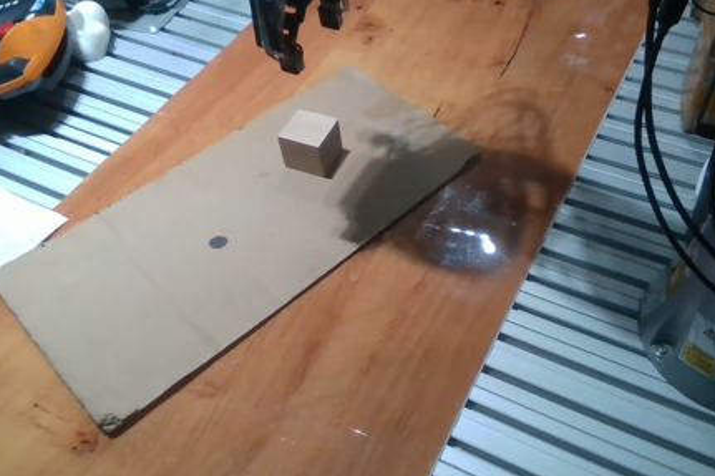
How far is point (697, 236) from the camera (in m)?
0.712
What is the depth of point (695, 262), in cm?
71.3
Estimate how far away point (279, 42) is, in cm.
76.1
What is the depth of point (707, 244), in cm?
69.8
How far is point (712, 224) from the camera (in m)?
0.697
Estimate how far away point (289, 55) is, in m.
0.796
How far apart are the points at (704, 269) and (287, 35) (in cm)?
46.4
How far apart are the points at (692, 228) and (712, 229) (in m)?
0.029
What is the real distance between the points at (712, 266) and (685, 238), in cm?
5.0
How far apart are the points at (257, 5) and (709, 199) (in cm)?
46.7
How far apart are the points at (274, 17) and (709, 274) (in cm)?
47.6
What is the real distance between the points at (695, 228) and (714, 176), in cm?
5.2
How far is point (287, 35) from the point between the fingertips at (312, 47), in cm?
7.3
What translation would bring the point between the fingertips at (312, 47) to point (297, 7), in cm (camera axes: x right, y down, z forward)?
-0.5, -2.4, -7.9
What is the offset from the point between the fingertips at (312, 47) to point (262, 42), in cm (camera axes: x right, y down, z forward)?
-4.0, 1.1, -7.7
